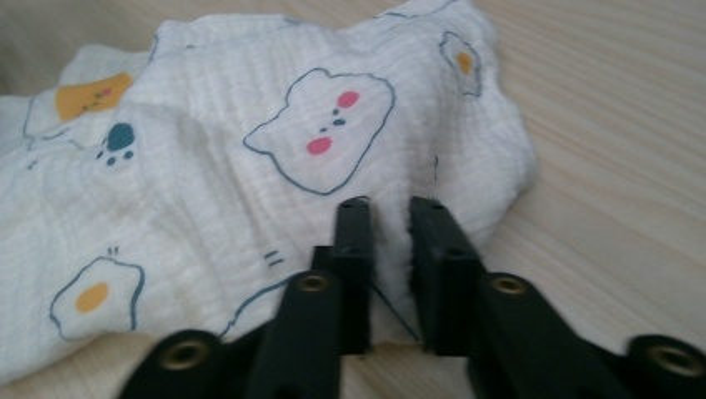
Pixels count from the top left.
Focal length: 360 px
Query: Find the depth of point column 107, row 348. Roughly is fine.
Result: 12 cm
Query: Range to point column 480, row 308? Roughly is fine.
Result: 7 cm
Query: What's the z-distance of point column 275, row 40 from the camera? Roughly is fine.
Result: 16 cm
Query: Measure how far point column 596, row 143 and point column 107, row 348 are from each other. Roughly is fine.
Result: 20 cm
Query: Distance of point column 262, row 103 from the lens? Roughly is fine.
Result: 15 cm
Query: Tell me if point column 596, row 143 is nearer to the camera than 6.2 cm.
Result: Nope
